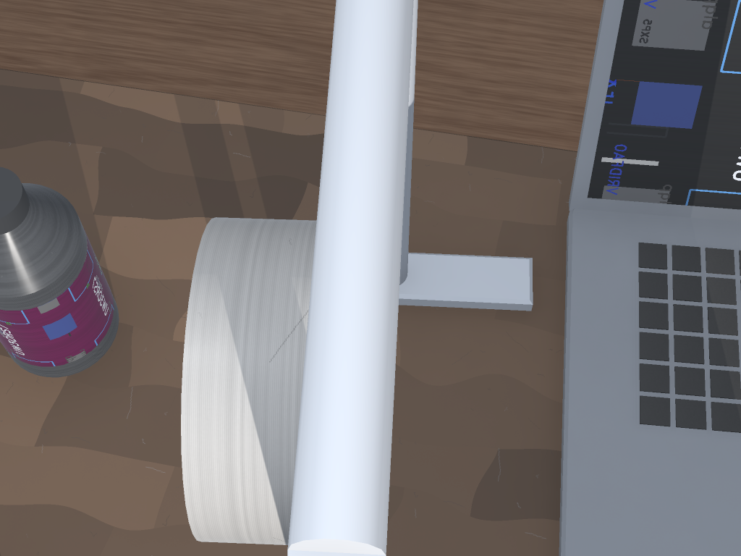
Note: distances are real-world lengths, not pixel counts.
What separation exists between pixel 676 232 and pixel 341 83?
0.477m

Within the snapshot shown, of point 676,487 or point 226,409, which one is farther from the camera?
point 676,487

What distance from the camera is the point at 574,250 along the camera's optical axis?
0.693 meters

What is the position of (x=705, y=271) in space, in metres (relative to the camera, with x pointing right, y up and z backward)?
(0.190, 0.004, -0.686)

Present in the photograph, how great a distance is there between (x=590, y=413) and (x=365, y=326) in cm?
43.8

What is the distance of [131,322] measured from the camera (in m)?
0.687

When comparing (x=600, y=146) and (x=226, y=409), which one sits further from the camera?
(x=600, y=146)

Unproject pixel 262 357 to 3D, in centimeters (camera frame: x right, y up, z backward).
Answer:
(-2.8, -2.1, -31.7)

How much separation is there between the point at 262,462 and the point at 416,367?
1.171 ft

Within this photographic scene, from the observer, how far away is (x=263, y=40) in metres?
1.599

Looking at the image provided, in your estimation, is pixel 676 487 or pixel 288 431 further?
pixel 676 487

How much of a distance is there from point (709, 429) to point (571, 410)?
0.073m

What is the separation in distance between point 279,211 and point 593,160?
0.186m

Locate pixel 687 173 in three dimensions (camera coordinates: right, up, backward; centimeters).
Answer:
(17.8, 5.9, -68.1)

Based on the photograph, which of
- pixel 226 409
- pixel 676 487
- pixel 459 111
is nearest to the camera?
pixel 226 409

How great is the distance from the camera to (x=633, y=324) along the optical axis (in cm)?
67.1

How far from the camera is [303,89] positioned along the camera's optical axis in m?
1.561

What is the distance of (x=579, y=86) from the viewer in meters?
1.559

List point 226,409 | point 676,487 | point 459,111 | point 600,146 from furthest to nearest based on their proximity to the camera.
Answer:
point 459,111, point 600,146, point 676,487, point 226,409

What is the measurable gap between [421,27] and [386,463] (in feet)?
4.704

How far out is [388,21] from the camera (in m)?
0.264

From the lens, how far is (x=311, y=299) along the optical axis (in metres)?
0.239

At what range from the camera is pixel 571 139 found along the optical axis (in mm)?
1521
